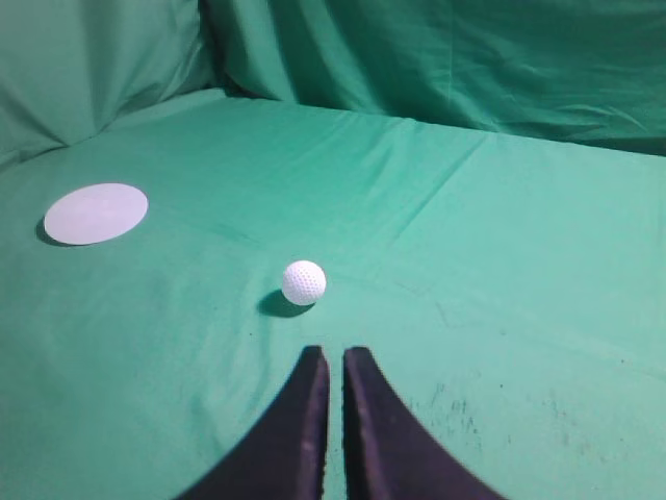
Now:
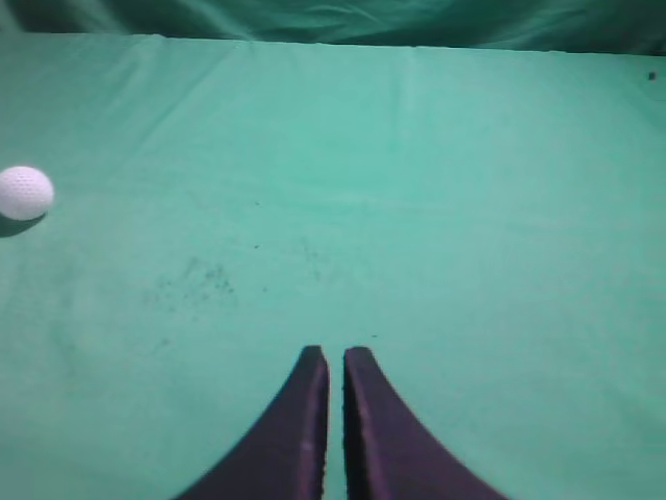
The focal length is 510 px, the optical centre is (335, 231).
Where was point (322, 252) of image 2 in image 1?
[571, 412]
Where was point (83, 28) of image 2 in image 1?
[347, 106]
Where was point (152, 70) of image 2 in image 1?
[404, 158]
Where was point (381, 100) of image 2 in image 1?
[644, 227]
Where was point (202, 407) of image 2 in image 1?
out of view
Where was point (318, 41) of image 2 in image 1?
[570, 139]
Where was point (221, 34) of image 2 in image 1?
[469, 123]
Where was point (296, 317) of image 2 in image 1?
[541, 484]
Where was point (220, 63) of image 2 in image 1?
[468, 157]
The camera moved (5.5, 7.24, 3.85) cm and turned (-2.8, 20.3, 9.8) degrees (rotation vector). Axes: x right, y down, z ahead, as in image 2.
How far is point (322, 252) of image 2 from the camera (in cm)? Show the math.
Match in image 1: (571, 412)
Lens distortion: small
Without the rotation = (571, 412) rotated by (2.8, -20.3, -9.8) degrees = (396, 345)
Parallax in y = 345 − 252 = 93 px
Pixels from centre = 345 − 231 = 114 px
Depth = (focal length × move down − pixels from centre × move ahead) ÷ parallax = (510 × 7.24 − 114 × 3.85) ÷ 93 = (3692.4 − 438.9) ÷ 93 = 3253.5 ÷ 93 = 35.0 cm
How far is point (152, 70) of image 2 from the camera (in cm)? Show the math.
Match in image 1: (404, 158)
Lens distortion: small
Without the rotation = (404, 158) rotated by (2.8, -20.3, -9.8) degrees = (205, 135)
Parallax in y = 135 − 70 = 65 px
Pixels from centre = 135 − 231 = -96 px
Depth = (focal length × move down − pixels from centre × move ahead) ÷ parallax = (510 × 7.24 − (-96) × 3.85) ÷ 65 = (3692.4 − (-369.6)) ÷ 65 = 4062 ÷ 65 = 62.5 cm
